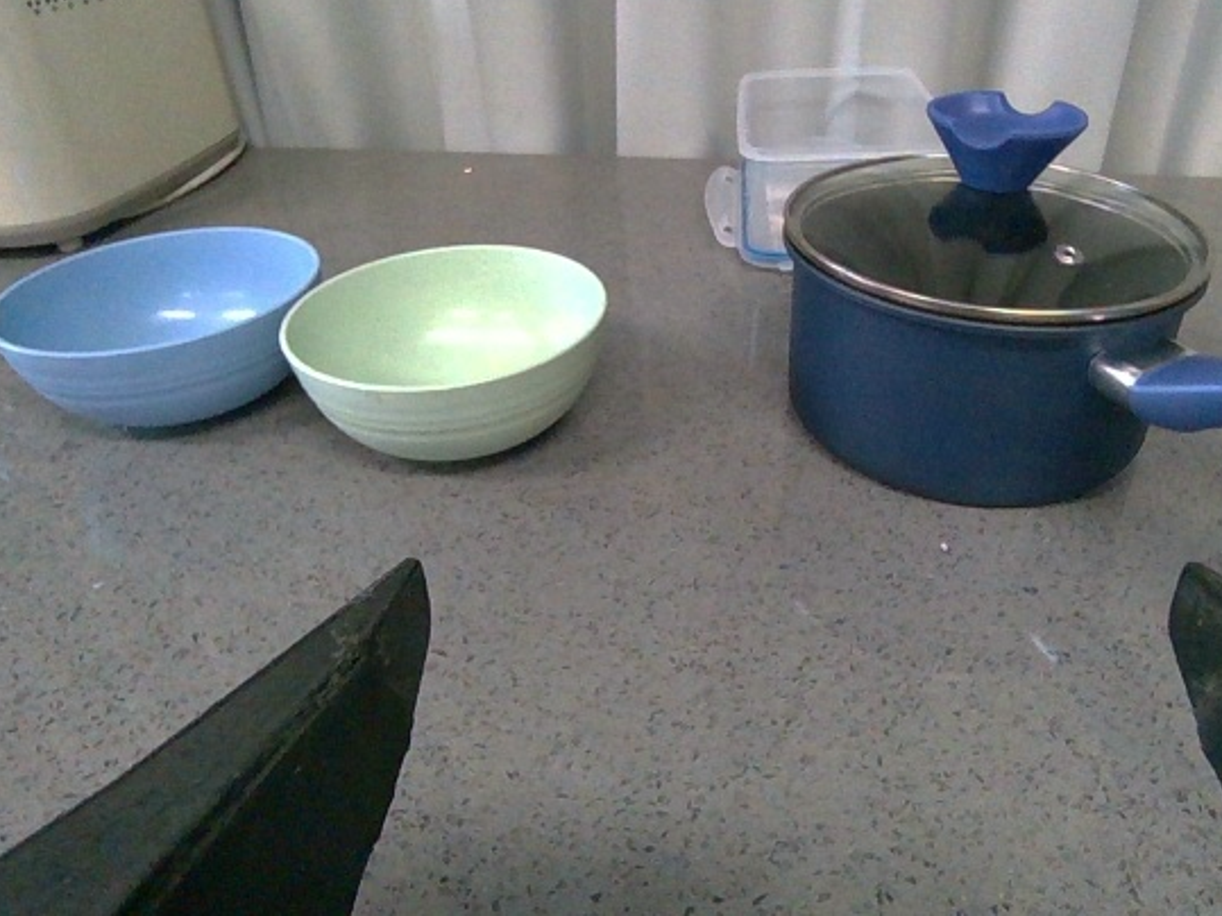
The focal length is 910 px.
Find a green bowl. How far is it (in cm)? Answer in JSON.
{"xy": [447, 345], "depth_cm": 43.6}
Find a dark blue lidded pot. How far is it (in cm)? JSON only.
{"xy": [1000, 329], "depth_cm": 30.6}
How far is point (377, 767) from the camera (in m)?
0.087
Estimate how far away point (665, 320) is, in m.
0.499
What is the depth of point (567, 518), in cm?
35.3
